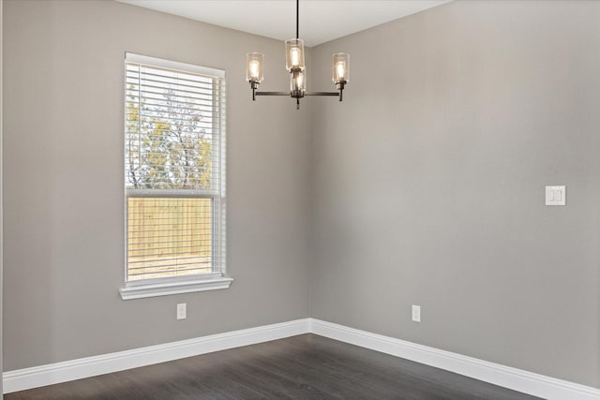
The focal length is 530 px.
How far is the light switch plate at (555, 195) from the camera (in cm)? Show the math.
Endpoints: (545, 195), (566, 195)
Real span: about 12.8 cm
Apparent span = 566 - 545 = 21 px
Distance = focal length * real span / apparent span = 530 * 12.8 / 21 = 323.0 cm
